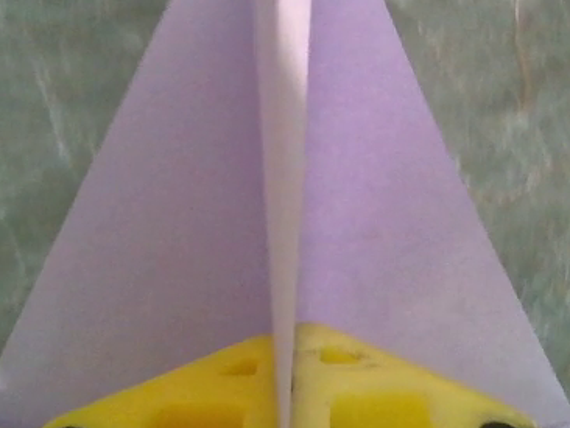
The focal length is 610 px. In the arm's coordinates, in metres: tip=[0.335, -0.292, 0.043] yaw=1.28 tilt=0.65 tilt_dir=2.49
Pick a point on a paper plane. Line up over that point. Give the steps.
Paper plane: pixel (176, 209)
Going straight down, the gripper lands at: (255, 328)
Error right in the picture ≈ -0.017 m
Error up in the picture ≈ 0.023 m
Picture right, in the arm's axes = (cos(yaw), sin(yaw)) = (cos(1.28), sin(1.28)) = (0.287, 0.958)
Picture up, in the arm's axes = (-sin(yaw), cos(yaw)) = (-0.958, 0.287)
Move = error right × picture right + error up × picture up = -0.017 × (0.287, 0.958) + 0.023 × (-0.958, 0.287) = (-0.027, -0.010) m
Target = tip + move = (0.335, -0.292) + (-0.027, -0.010) = (0.308, -0.302) m
Distance to move = √((-0.027)² + (-0.010)²) = 0.029 m
Already lined up (within 0.02 m)? 0.029 ≥ 0.02, so no
